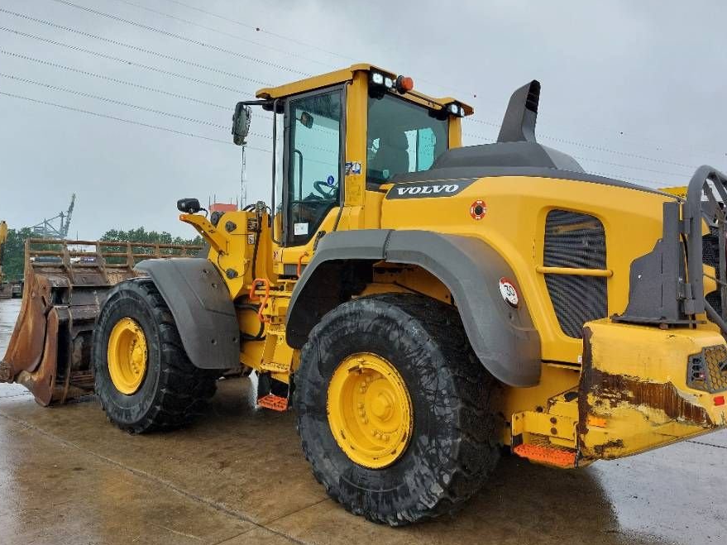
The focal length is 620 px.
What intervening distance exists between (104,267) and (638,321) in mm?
6305

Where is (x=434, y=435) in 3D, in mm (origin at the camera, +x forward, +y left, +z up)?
(2953, -337, -769)

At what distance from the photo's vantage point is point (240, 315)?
4870 millimetres

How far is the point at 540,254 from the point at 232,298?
258 cm

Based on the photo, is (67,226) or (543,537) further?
(67,226)

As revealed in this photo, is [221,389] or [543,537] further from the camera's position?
[221,389]

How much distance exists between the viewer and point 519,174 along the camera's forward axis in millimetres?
3271

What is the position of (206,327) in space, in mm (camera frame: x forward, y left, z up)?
(4526, 1137, -394)

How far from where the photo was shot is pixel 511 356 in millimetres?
2824

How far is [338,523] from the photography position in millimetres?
3207

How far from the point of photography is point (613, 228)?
2.99 metres

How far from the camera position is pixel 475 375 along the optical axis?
3.04 m

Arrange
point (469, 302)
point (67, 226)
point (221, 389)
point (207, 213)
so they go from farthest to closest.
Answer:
point (67, 226) > point (221, 389) > point (207, 213) > point (469, 302)

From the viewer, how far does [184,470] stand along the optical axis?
3.98 metres

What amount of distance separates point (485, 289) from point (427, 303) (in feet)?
1.59

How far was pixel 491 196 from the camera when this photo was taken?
3.26m

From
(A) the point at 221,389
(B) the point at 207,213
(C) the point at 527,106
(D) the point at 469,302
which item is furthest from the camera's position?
(A) the point at 221,389

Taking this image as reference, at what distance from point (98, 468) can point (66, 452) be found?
460 mm

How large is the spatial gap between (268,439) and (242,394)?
5.45ft

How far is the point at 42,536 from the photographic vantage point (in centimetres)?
306

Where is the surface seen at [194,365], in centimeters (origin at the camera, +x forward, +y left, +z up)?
(459, 124, -68)

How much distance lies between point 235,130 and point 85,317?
239cm

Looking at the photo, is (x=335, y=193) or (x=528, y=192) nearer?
(x=528, y=192)
